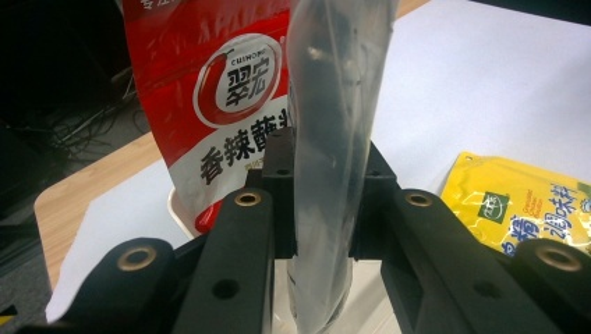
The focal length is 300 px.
The depth of the spot at pixel column 443, row 184 is 31 cm.
Checking the spot at pixel column 590, row 169 against the spot at pixel column 117, row 107, the farther from the camera turns out to be the spot at pixel column 117, row 107.
Relative to the camera, the spot at pixel column 60, row 174 sits at a depth of 135 cm.
Between the spot at pixel column 478, row 238 and the spot at pixel column 55, row 247, the distance is 45 cm.
